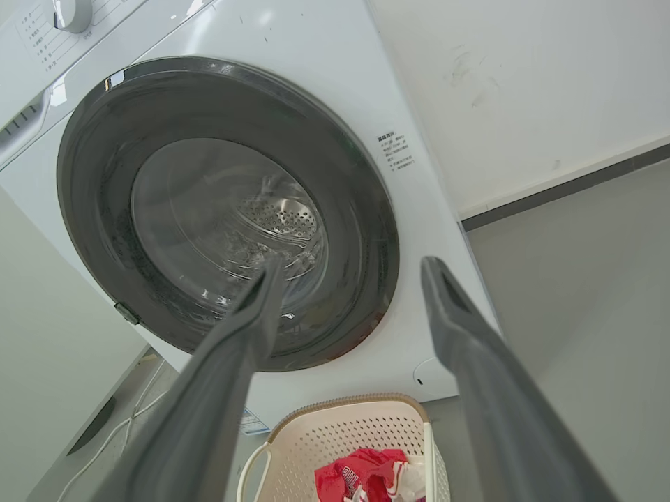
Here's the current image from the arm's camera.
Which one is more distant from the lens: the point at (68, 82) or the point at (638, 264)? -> the point at (638, 264)
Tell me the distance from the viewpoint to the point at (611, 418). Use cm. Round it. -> approx. 51 centimeters
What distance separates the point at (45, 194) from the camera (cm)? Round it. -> approx. 52 centimeters
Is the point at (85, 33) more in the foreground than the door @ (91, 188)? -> yes
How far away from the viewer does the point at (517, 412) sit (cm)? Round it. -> approx. 6 centimeters
